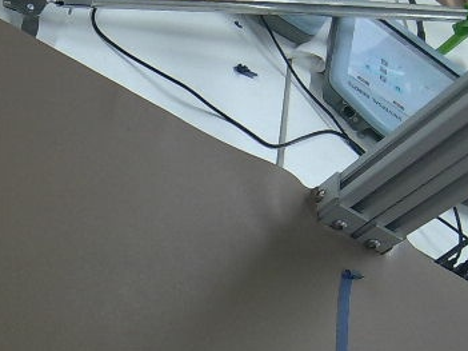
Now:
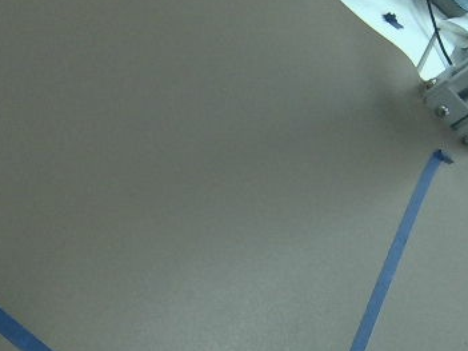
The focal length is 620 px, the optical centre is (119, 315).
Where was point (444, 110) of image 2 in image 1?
[341, 223]
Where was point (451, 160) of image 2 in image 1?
[360, 276]
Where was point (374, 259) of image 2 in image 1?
out of view
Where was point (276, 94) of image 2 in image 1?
[171, 293]
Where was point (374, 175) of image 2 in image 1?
[295, 338]
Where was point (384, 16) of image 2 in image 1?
[236, 69]
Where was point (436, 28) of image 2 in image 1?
[289, 62]
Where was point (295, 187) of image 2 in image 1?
out of view
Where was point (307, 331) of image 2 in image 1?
out of view
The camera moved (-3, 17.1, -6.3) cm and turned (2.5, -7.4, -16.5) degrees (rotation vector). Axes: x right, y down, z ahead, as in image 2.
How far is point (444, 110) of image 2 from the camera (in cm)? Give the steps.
Match in image 1: (341, 223)
Lens distortion: small
Without the rotation = (341, 223) rotated by (-2.5, 7.4, 16.5) degrees = (449, 328)
Parallax in y = 328 - 110 = 218 px
Pixels from centre = 328 - 315 = 13 px
Depth = (focal length * move down - pixels from centre * move ahead) / parallax = (620 * 17.1 - 13 * (-6.3)) / 218 = (10602 - (-81.9)) / 218 = 10683.9 / 218 = 49.0 cm
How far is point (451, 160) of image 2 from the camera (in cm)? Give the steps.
Match in image 1: (360, 276)
Lens distortion: small
Without the rotation = (360, 276) rotated by (-2.5, 7.4, 16.5) degrees = (454, 388)
Parallax in y = 388 - 160 = 228 px
Pixels from centre = 388 - 315 = 73 px
Depth = (focal length * move down - pixels from centre * move ahead) / parallax = (620 * 17.1 - 73 * (-6.3)) / 228 = (10602 - (-459.9)) / 228 = 11061.9 / 228 = 48.5 cm
